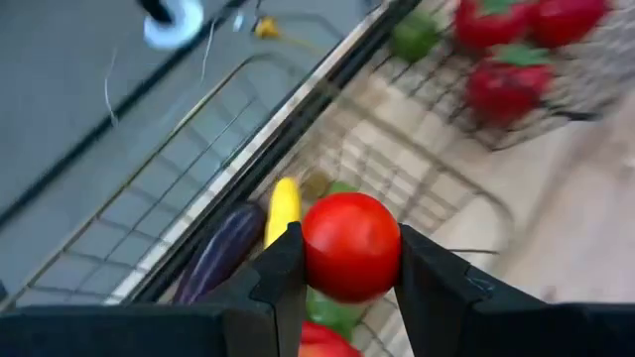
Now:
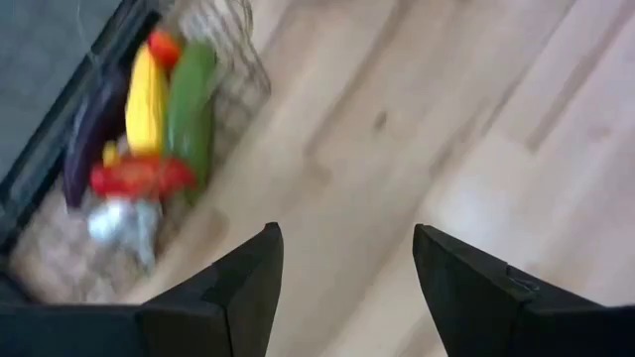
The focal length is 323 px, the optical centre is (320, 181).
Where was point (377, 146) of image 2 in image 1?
hidden
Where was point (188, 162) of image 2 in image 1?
[342, 329]
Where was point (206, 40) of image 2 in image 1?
[342, 177]
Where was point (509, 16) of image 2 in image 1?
out of view
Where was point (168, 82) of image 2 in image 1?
hidden
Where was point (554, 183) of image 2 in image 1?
out of view
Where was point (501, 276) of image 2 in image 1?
on the gripper
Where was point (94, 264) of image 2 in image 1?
out of view
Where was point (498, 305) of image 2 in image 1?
on the gripper
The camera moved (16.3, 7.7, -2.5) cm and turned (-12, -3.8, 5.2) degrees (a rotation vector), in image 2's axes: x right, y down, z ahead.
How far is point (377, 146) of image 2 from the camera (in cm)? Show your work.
Match in image 1: hidden, so can't triangulate
Depth ≈ 30.0 cm
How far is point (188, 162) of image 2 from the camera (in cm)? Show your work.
Match in image 1: (342, 329)
Lens distortion: small
With the camera's turn undone = (342, 329) rotated by (12, 3.8, -5.2) degrees = (371, 251)
Disparity in x = 371 - 188 = 183 px
Pixels from centre = 371 - 320 = 51 px
Depth = (focal length * move right - pixels from centre * move ahead) / disparity = (323 * 16.3 - 51 * (-2.5)) / 183 = (5264.9 - (-127.5)) / 183 = 5392.4 / 183 = 29.5 cm
